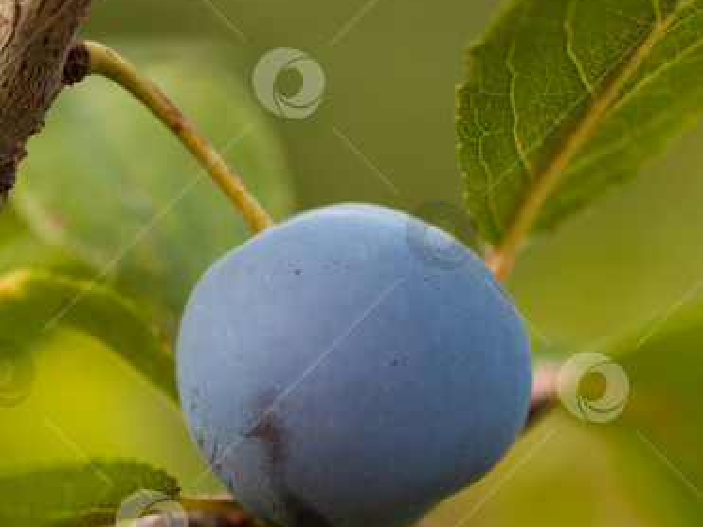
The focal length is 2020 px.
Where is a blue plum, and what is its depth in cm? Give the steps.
Location: (349, 372)
Endpoints: (182, 395), (527, 349)
Size in the image = sqrt((527 - 182)^2 + (395 - 349)^2) = 348 px
Real size ≈ 2.8 cm
Distance = focal length * real size / size in the image = 2020 * 2.8 / 348 = 16.3 cm
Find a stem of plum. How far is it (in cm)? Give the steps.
Location: (179, 129)
Endpoints: (91, 42), (271, 224)
Size in the image = sqrt((271 - 91)^2 + (224 - 42)^2) = 256 px
Real size ≈ 2.1 cm
Distance = focal length * real size / size in the image = 2020 * 2.1 / 256 = 16.6 cm
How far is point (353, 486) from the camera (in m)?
0.161
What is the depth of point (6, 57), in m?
0.143
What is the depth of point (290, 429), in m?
0.159
